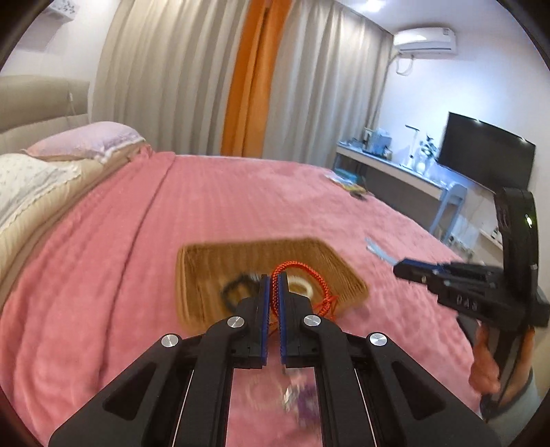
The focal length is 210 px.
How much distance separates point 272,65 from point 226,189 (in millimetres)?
1681

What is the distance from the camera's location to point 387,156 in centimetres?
204.8

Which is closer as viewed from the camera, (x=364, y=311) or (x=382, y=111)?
(x=364, y=311)

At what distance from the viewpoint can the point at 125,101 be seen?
1319mm

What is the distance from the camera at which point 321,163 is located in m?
2.288

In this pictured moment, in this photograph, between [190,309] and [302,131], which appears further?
[302,131]

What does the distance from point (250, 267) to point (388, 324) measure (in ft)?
0.928

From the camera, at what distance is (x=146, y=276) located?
0.324 metres

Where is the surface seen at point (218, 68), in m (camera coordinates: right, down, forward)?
(-0.503, -1.430, 1.463)

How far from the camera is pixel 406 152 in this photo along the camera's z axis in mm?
1841

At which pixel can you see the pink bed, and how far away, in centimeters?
(103,274), 27.7 centimeters

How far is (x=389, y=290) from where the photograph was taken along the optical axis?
0.403 meters

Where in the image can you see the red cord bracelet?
[303, 268]

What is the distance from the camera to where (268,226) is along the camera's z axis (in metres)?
0.578

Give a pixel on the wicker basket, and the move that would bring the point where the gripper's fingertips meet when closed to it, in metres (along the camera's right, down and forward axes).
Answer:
[206, 261], offset (-0.119, 0.025, 0.227)

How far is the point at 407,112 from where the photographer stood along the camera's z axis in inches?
68.15

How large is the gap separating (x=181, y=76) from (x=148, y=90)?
0.327 meters

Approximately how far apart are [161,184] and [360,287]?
0.758 metres

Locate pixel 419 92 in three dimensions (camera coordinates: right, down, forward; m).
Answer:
(1.562, -1.459, 1.518)

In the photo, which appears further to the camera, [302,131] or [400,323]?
[302,131]
